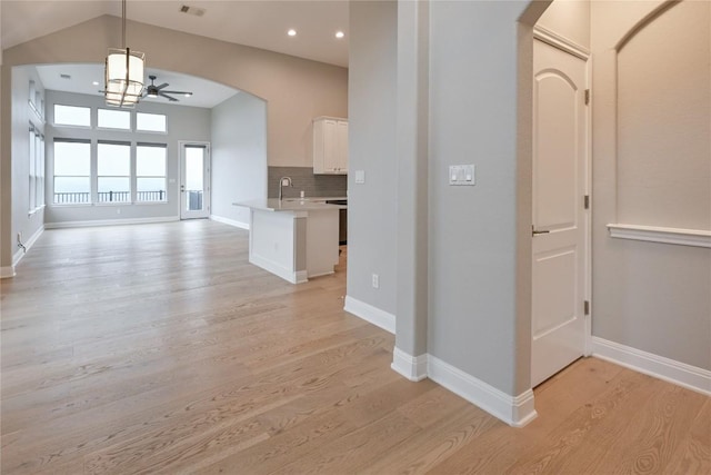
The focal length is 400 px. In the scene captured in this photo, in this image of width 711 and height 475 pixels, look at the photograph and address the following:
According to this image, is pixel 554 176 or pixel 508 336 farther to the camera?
pixel 554 176

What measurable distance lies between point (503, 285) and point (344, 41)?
6.07 m

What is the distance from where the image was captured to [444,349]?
2.36 metres

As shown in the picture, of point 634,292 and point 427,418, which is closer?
point 427,418

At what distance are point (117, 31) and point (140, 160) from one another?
20.2ft

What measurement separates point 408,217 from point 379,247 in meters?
0.96

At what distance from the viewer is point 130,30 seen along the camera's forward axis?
5.64 meters

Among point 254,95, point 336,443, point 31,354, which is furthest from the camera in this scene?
point 254,95

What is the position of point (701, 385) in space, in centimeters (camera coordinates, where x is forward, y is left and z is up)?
(228, -199, -85)

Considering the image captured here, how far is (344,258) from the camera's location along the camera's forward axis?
6.55m

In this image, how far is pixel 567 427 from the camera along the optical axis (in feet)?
6.37

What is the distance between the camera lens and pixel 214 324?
340 cm

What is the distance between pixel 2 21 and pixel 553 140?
5490mm

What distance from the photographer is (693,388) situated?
2.29 m

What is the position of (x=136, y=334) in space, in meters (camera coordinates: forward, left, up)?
(3.16, 1.75, -0.77)

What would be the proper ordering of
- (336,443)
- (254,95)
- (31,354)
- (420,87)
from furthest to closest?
(254,95) → (31,354) → (420,87) → (336,443)

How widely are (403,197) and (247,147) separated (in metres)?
8.10

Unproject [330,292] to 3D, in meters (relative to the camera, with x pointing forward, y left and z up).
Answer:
(4.45, 0.28, -0.61)

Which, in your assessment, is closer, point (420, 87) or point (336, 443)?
point (336, 443)

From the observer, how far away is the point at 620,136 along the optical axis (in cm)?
257

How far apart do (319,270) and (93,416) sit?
3.30 metres

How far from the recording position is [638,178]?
2.51m

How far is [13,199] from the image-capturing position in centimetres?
534
